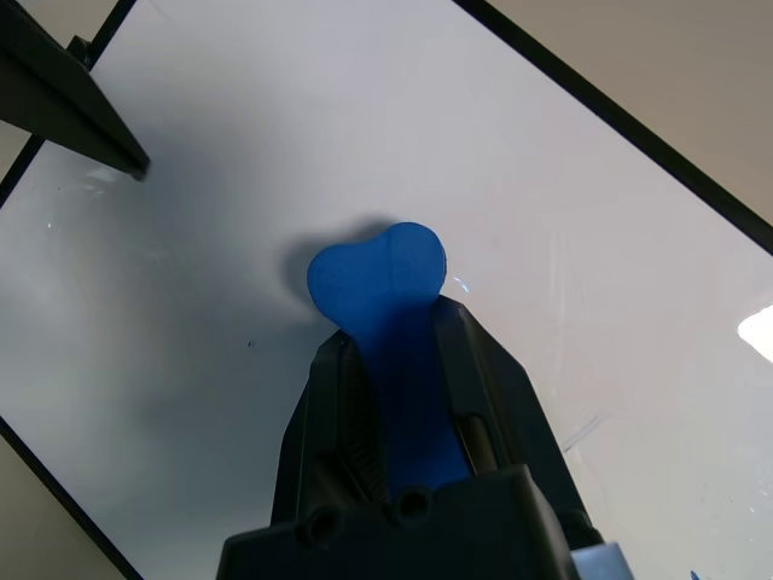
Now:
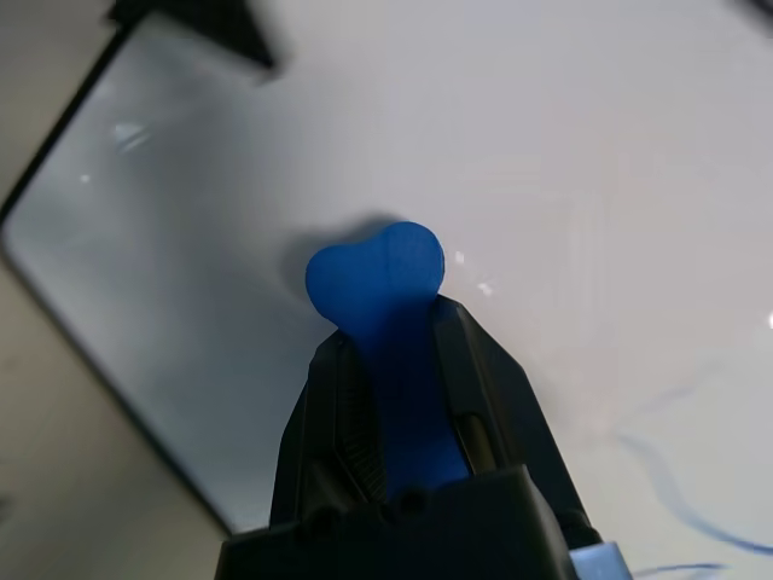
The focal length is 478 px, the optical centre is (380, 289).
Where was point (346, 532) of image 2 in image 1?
on the gripper
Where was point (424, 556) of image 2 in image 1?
on the gripper
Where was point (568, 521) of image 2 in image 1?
on the gripper
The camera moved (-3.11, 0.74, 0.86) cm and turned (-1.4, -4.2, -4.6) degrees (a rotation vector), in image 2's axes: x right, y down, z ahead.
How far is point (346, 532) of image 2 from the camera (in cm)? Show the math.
Match in image 1: it moves with the camera, so can't triangulate
Estimated depth ≈ 6.7 cm
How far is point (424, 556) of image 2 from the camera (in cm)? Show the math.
Match in image 1: it moves with the camera, so can't triangulate
Estimated depth ≈ 6.1 cm
